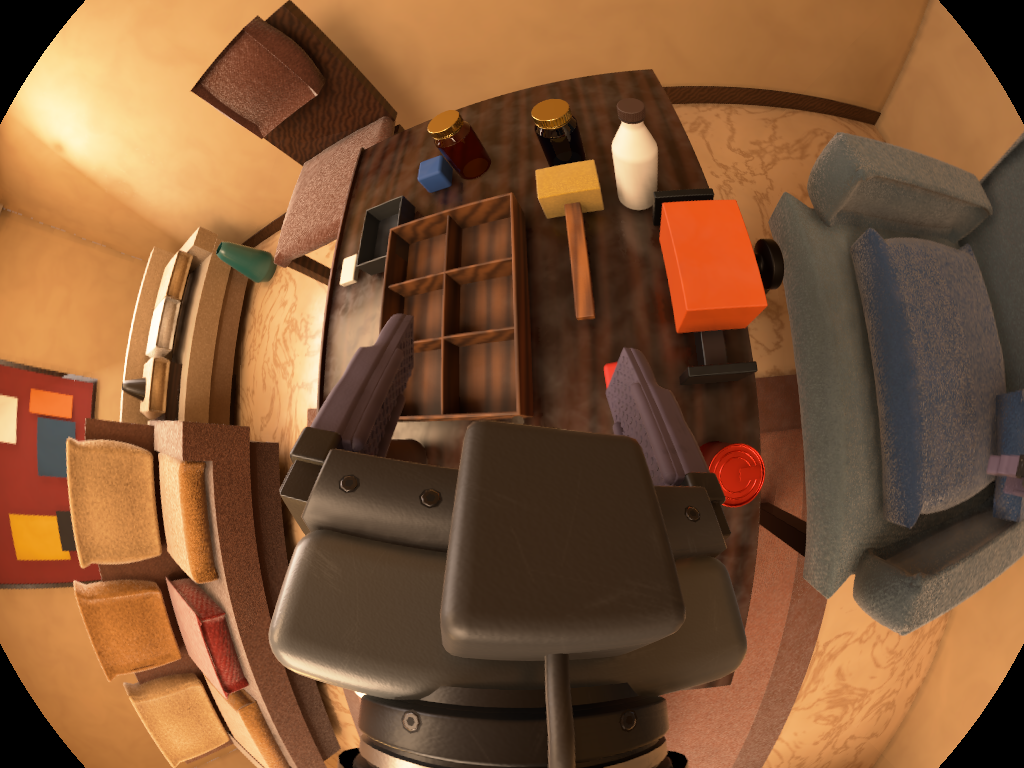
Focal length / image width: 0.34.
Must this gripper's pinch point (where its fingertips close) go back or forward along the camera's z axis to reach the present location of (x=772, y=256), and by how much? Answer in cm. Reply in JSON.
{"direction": "forward", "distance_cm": 12.2}

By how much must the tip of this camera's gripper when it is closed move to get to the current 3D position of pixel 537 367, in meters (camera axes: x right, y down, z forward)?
(0.032, -0.009, 0.308)

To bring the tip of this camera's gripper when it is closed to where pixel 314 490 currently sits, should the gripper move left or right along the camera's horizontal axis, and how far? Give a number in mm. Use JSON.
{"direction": "left", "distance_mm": 43}

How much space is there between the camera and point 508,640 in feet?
0.101

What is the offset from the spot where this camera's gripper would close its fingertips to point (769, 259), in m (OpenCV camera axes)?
(0.277, -0.122, 0.127)

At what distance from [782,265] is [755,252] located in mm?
45

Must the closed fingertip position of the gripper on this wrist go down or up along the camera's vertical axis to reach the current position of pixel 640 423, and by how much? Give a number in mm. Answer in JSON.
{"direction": "down", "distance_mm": 28}

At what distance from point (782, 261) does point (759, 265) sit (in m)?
0.029

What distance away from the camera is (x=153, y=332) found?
1.500 meters

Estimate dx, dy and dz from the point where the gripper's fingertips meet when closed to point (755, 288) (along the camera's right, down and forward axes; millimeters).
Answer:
(240, -82, 118)

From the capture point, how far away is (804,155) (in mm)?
1013

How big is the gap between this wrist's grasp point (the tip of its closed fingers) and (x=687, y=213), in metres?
0.293

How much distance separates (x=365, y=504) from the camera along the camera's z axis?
62mm

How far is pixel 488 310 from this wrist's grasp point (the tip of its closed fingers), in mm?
354

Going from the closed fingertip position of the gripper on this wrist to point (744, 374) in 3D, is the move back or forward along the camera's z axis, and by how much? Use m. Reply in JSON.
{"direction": "forward", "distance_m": 0.168}

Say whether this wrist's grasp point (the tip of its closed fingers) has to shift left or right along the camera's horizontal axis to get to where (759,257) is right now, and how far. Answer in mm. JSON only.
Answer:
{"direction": "right", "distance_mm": 274}

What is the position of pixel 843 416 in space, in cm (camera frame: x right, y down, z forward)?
(66.9, 6.6, 46.8)

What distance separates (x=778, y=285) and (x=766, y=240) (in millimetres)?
52

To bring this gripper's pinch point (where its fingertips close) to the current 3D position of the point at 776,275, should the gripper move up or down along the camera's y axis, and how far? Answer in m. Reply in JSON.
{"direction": "up", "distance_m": 0.105}

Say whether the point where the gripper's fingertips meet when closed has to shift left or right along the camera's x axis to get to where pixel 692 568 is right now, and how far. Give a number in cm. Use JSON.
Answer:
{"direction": "right", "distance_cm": 3.6}
